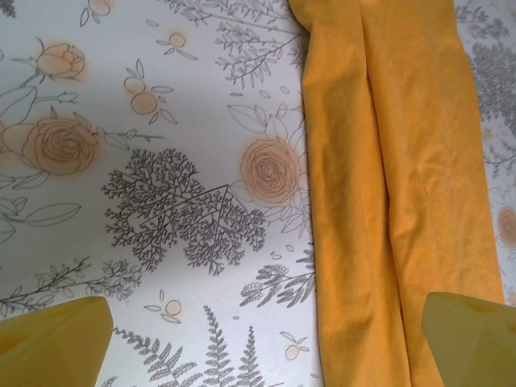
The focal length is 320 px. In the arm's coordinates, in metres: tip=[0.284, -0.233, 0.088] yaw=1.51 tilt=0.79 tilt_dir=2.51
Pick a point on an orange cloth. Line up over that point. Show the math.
Orange cloth: at (404, 231)
Where the gripper would land: (196, 287)
Offset right in the picture ≈ 0.133 m
Offset up in the picture ≈ 0.029 m
Picture right, in the arm's axes = (cos(yaw), sin(yaw)) = (cos(1.51), sin(1.51)) = (0.061, 0.998)
Picture up, in the arm's axes = (-sin(yaw), cos(yaw)) = (-0.998, 0.061)
Move = offset right × picture right + offset up × picture up = 0.133 × (0.061, 0.998) + 0.029 × (-0.998, 0.061) = (-0.021, 0.135) m
New position = tip + move = (0.284, -0.233) + (-0.021, 0.135) = (0.263, -0.098) m
Length of the move = √((-0.021)² + 0.135²) = 0.137 m
Lined up already (within 0.02 m)? 0.137 ≥ 0.02, so no
